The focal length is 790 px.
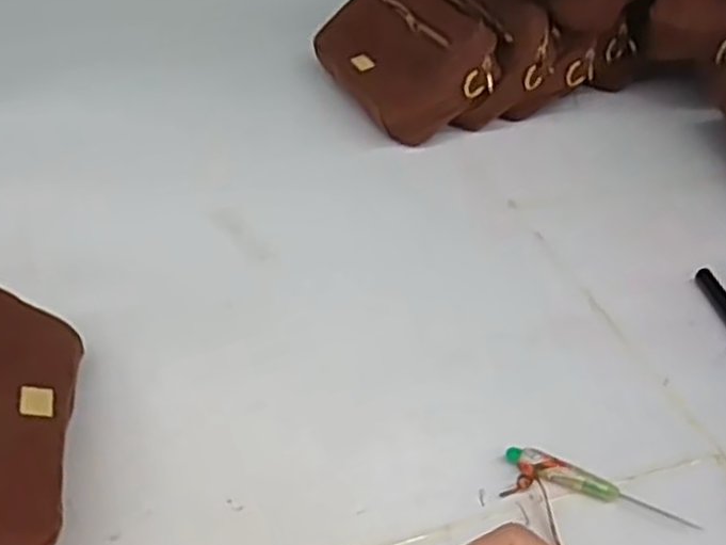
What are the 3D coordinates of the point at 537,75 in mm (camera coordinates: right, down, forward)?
(170, -182, 793)

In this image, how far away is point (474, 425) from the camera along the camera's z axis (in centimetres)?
49.5

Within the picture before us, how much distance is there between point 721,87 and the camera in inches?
31.13

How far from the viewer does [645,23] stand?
0.86 metres

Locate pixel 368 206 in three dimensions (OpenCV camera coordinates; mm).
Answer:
(7, -53, 716)

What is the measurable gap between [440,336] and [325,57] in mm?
407

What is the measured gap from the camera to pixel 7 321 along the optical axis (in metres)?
0.47

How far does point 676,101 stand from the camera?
85.7 cm

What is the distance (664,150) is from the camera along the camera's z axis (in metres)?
0.78

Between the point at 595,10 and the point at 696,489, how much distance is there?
504 mm

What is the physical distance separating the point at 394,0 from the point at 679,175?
33.1 cm

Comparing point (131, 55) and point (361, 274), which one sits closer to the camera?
point (361, 274)

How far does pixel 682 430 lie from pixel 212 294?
0.35m

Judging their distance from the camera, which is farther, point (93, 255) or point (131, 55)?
point (131, 55)

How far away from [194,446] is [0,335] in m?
0.12

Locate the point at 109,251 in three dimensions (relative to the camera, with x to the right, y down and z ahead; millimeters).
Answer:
(-201, -12, 656)

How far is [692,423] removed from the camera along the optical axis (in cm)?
50.5

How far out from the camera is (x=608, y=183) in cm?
74.5

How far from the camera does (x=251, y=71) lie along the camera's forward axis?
0.90 meters

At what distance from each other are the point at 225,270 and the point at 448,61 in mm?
292
